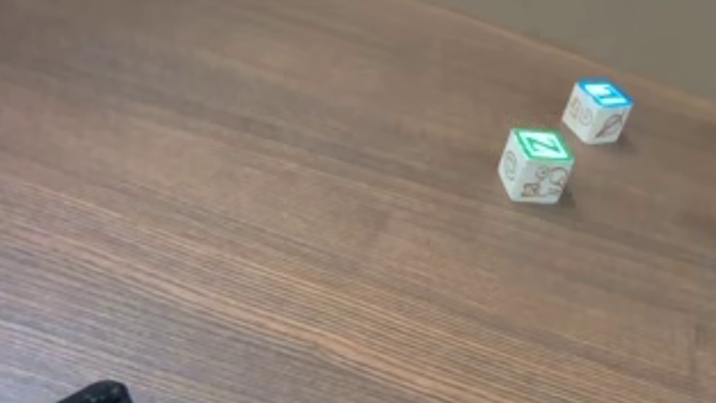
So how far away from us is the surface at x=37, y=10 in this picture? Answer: About 49.5 cm
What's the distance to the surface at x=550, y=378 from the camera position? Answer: About 31.7 cm
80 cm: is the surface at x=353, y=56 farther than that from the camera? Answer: No
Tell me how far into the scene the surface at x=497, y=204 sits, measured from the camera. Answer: About 41.1 cm
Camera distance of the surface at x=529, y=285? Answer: About 36.3 cm
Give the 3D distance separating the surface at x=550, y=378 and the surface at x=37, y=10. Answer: About 38.2 cm
